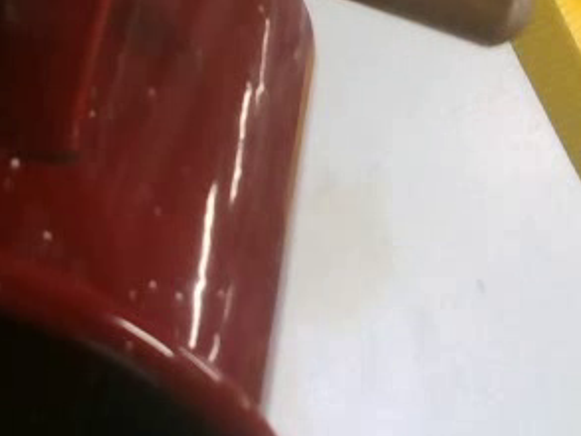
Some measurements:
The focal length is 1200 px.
Let me know the depth of the surface at (x=316, y=123). Report lengths in inches.
15.2 inches
the surface at (x=244, y=193) further than 3.2 inches from cam
Yes or no?
yes
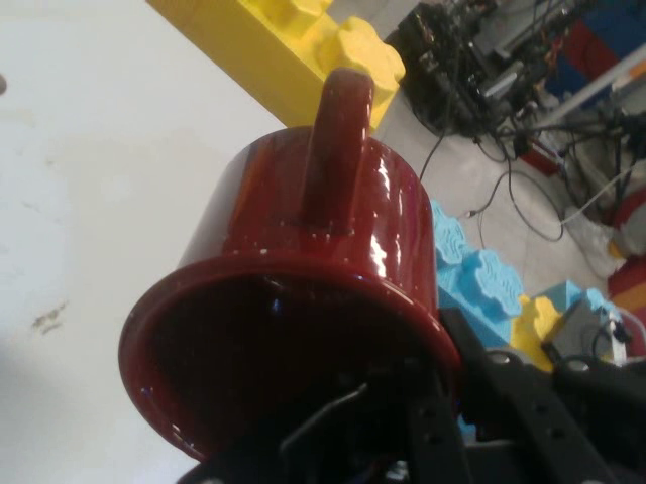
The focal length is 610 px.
Let me know the depth of the surface at (x=205, y=15). Report lengths in inches.
34.2 inches
the surface at (x=307, y=219) further than 2.9 inches from cam
Yes or no?
yes
